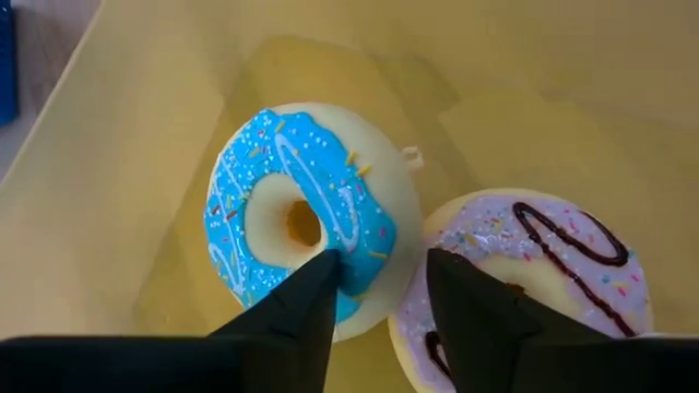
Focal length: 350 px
Measure the spot at pixel (135, 30) to the spot at pixel (422, 242), straight line. Answer in centimetres. Roughly is fine.

20

How much distance separates the camera from the spot at pixel (422, 242), in centimetres? Roughly is fine.

11

Tell me the distance from the viewpoint to the spot at pixel (135, 30). Answer in centimetres. Roughly is fine.

20

How far into the scene is the spot at pixel (642, 299), counting from the camera, in centimetres? Roughly is fine.

10

